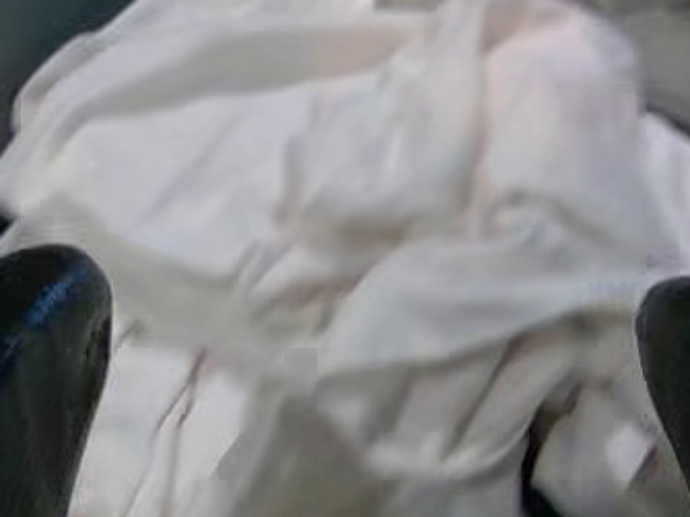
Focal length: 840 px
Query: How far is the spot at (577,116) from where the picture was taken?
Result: About 196 millimeters.
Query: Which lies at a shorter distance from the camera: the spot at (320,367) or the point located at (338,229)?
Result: The spot at (320,367).
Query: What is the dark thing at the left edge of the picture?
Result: A gripper finger
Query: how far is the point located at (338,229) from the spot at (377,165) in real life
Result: About 18 millimeters.
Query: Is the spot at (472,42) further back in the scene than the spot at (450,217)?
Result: Yes.
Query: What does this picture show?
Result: A blurry close-up of crumpled white fabric filling most of the view, with two black gripper fingers at the left and right edges.
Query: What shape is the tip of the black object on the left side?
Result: Rounded
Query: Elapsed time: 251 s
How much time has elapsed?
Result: 251 seconds
